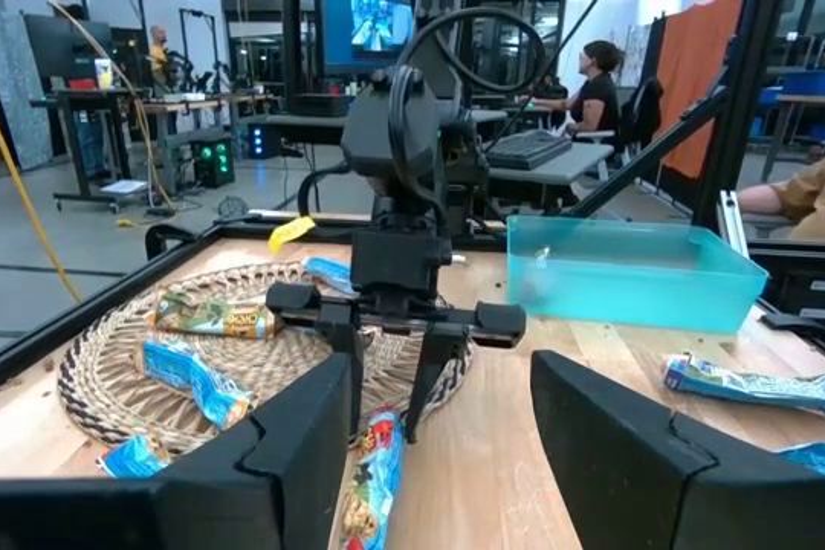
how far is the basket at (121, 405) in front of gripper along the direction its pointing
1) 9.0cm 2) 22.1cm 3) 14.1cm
2

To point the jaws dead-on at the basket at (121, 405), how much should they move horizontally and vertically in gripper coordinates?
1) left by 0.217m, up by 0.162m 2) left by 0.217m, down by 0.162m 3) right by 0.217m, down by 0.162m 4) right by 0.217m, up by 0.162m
2

